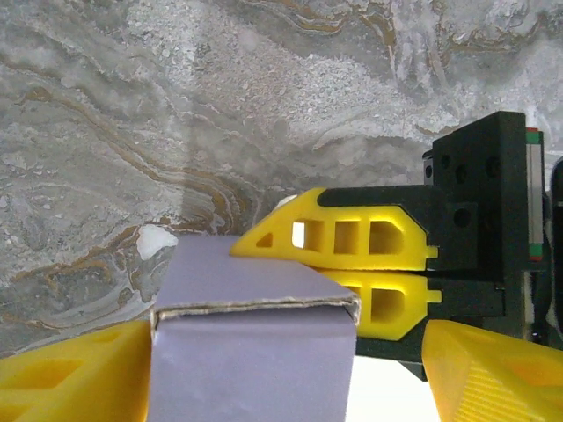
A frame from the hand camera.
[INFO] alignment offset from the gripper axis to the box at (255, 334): 0.7cm left and 2.3cm up
